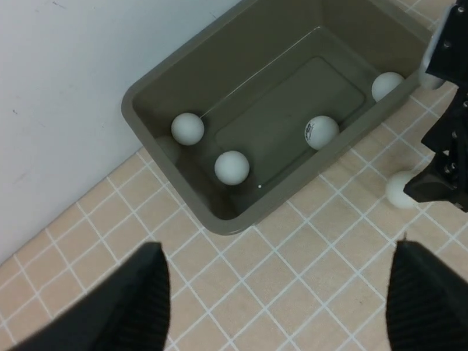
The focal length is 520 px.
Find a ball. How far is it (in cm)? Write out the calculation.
Position in the image: (187, 127)
Edge pixels: (187, 112), (187, 145)
Size in the image = 145 − 112 = 33 px
Physical size ≈ 3.9 cm
Depth = focal length × physical size / size in the image = 520 × 3.9 / 33 = 61.5 cm
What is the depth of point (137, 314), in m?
0.09
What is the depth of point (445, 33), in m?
0.40
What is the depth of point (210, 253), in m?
0.59
